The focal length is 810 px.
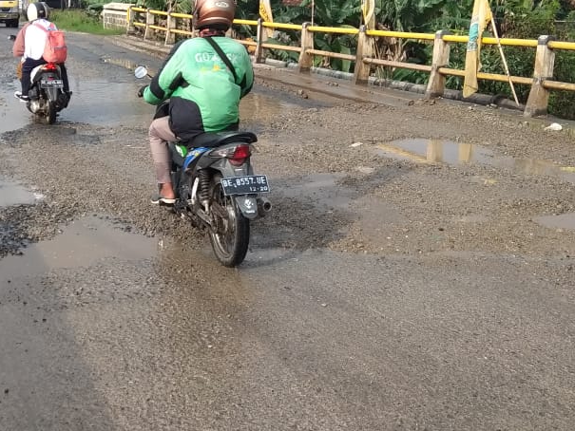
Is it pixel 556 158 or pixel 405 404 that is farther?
pixel 556 158

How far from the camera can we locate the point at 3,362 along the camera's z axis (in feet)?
12.3

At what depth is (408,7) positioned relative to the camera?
2047cm

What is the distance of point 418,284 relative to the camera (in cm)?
493

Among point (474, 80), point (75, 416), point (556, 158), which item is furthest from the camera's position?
point (474, 80)

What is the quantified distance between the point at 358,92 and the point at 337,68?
8.39 meters

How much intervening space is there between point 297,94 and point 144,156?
630cm

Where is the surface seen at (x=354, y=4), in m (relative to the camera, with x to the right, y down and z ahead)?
(1.87, -5.86, 22.29)

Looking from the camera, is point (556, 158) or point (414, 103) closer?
point (556, 158)

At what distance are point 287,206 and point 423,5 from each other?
49.1 feet

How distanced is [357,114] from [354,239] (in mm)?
6168

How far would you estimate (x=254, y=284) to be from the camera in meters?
4.89

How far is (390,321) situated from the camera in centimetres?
435

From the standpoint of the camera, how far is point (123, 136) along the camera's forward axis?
31.9 feet

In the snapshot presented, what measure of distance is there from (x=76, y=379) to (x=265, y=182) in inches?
71.5

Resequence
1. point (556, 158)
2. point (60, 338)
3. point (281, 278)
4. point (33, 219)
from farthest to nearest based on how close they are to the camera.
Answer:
point (556, 158), point (33, 219), point (281, 278), point (60, 338)

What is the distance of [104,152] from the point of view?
8.73m

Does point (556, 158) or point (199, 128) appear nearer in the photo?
point (199, 128)

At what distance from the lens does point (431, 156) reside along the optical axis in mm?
8787

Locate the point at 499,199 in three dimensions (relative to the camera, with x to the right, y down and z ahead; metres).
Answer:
(1.79, -0.14, 6.96)

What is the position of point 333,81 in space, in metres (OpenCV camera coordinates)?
(0.93, -2.74, 16.44)

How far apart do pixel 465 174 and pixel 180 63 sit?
143 inches

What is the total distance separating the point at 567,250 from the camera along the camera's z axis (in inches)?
223
